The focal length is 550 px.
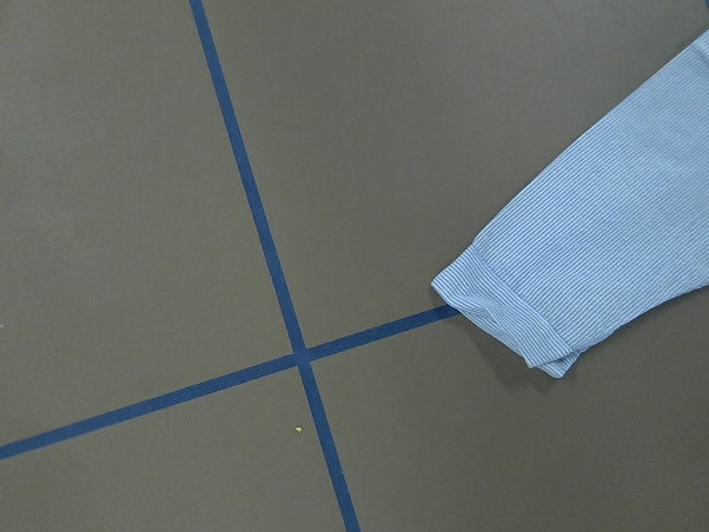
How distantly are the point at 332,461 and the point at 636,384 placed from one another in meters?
0.233

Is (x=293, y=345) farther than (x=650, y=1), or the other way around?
(x=650, y=1)

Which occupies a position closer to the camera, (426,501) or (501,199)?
(426,501)

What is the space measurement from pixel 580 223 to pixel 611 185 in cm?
3.9

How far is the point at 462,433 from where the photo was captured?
15.99 inches

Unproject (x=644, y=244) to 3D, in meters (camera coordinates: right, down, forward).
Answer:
(0.221, -0.017, 0.418)

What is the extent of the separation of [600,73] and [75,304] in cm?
45.3

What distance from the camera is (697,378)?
0.407 meters

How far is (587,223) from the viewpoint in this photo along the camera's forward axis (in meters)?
0.422

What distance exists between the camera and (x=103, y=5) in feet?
1.506

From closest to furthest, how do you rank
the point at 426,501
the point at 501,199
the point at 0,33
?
the point at 426,501, the point at 501,199, the point at 0,33

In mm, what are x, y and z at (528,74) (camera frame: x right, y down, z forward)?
(139, -154, 441)

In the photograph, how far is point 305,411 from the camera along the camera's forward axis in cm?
41.1

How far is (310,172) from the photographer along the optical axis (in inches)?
17.13

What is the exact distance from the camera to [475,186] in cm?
43.1

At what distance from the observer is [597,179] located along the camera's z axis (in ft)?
1.397

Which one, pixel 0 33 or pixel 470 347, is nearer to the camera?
pixel 470 347

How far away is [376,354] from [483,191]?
153 millimetres

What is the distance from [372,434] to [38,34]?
428 mm

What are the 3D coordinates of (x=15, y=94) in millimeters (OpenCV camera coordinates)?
(-280, -142, 451)

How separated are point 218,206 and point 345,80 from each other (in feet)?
0.474

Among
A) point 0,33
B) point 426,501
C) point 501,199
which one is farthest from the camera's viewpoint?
point 0,33

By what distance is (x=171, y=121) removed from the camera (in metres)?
0.444
